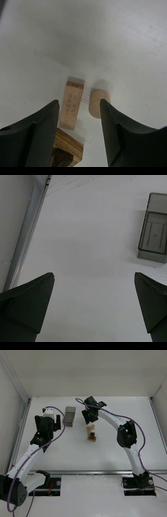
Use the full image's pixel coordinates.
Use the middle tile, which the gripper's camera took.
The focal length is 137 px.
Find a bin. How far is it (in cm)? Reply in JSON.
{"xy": [157, 255], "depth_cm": 29.6}
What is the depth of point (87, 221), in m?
0.414
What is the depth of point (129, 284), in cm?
33.6
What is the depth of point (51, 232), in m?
0.421
